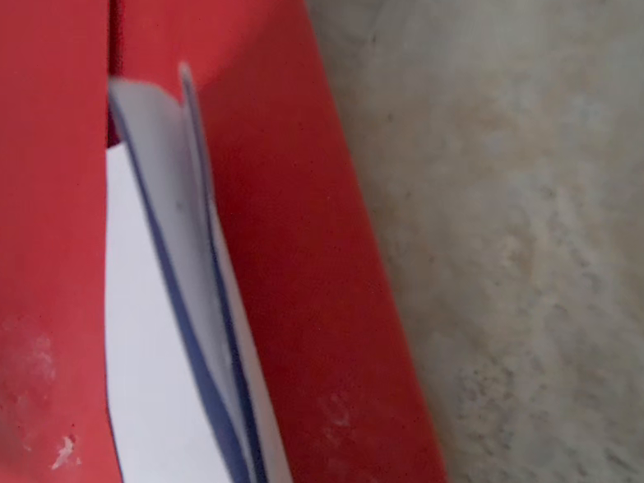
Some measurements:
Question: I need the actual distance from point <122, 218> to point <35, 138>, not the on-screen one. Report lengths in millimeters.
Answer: Around 27 mm.

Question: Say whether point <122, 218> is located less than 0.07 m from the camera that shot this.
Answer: No

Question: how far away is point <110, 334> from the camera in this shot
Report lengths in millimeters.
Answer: Approximately 116 mm.

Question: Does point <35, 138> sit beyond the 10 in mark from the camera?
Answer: No

